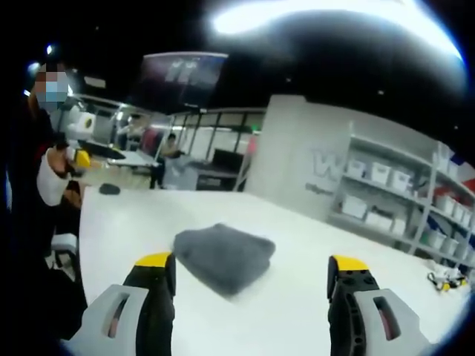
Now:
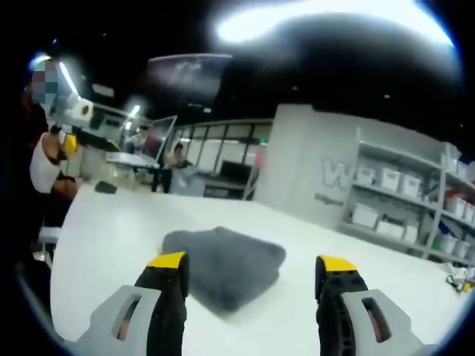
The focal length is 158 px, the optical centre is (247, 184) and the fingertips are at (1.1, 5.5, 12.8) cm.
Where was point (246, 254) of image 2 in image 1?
[242, 248]
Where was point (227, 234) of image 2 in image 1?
[226, 231]
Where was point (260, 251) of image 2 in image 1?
[255, 245]
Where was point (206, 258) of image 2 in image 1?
[211, 253]
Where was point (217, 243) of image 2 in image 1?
[218, 239]
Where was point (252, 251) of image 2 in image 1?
[248, 246]
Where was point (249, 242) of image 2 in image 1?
[245, 238]
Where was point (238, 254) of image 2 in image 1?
[236, 248]
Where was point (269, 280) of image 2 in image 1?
[262, 269]
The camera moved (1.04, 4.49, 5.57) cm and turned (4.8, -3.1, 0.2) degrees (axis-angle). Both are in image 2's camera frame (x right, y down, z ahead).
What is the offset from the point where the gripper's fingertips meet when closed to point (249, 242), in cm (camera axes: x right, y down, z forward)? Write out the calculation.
In image 1: (245, 238)
Lens distortion: small
Corrected for the turn = (245, 238) rotated by (-4.8, 3.1, -0.2) degrees = (254, 253)
Disparity in y = 253 - 242 = 11 px
Pixels from centre = 253 - 184 = 69 px
Depth = (focal length * move down - pixels from centre * move ahead) / disparity = (158 * 4.49 - 69 * 5.57) / 11 = (709.42 - 384.33) / 11 = 325.09 / 11 = 29.6 cm
Right of the camera: about 0.5 cm
Down from the camera: about 11.5 cm
Offset = (right, down, depth) - fingertips = (0.5, 11.5, 29.6) - (1.1, 5.5, 12.8) = (-0.6, 6.0, 16.8) cm
Would closing now pinch that exact spot? no
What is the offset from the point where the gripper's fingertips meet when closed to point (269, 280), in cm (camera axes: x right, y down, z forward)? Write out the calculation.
In image 1: (262, 269)
Lens distortion: too large to triangulate
Estimated depth: about 22.6 cm
Right of the camera: about 3.8 cm
Down from the camera: about 16.1 cm
Offset = (right, down, depth) - fingertips = (3.8, 16.1, 22.6) - (1.1, 5.5, 12.8) = (2.7, 10.6, 9.8) cm
Would closing now pinch that exact spot? no
